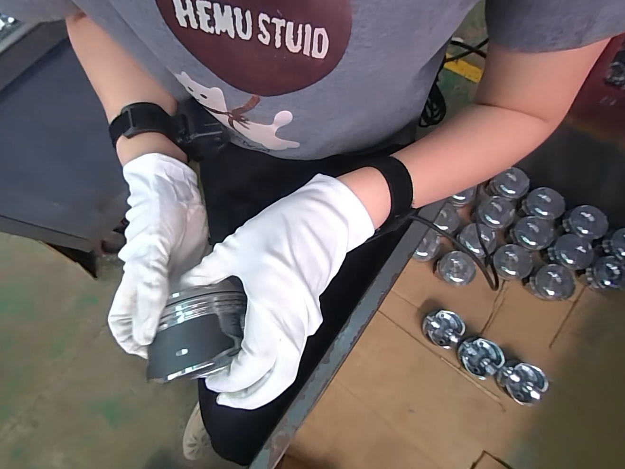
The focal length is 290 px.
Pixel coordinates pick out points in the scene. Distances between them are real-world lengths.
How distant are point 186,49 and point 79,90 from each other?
0.716 meters

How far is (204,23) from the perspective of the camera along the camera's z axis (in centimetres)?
18.1

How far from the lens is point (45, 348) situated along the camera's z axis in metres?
0.955

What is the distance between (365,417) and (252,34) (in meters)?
0.780

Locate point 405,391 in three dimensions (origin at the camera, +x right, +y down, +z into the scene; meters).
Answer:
(0.223, 0.376, 0.684)

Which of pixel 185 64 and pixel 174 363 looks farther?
pixel 185 64

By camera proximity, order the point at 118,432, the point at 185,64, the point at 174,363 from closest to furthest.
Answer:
1. the point at 174,363
2. the point at 185,64
3. the point at 118,432

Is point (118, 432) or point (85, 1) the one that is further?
point (118, 432)

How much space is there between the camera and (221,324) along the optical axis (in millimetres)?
199

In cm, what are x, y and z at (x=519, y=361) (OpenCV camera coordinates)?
(47.3, 29.1, 65.3)

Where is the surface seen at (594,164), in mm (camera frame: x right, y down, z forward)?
(835, -206, 846)

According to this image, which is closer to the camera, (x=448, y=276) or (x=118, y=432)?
(x=448, y=276)

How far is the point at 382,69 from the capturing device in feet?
0.639

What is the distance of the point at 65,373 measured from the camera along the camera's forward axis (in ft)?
3.039

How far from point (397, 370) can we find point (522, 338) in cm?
31.1

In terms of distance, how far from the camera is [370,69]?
193 millimetres

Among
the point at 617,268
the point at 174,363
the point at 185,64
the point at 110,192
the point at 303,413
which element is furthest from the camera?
the point at 110,192

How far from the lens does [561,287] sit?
65.6 centimetres

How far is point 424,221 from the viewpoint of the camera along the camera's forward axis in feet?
0.985

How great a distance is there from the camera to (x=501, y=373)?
25.39 inches

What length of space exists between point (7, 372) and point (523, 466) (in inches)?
58.51

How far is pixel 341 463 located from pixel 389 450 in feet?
0.371

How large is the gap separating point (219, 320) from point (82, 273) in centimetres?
111.6
